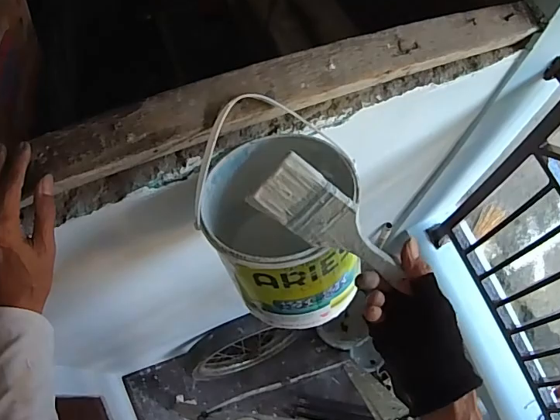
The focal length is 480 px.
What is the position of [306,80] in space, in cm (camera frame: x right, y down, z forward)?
(3.0, -14.7, 52.6)

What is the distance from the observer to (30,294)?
1.379 ft

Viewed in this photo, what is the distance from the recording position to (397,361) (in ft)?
1.559

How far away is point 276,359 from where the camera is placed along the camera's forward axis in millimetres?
2155

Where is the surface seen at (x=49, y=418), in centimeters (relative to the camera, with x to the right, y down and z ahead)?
(-23.1, 21.4, 40.7)

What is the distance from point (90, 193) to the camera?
21.16 inches

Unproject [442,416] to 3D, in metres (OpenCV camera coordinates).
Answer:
(0.161, 0.212, 0.431)

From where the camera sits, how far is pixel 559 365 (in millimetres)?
2211

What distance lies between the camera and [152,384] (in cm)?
210.4

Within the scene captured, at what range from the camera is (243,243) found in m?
0.675

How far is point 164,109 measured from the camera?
1.598 ft

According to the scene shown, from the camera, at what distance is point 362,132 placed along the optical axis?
0.679 meters
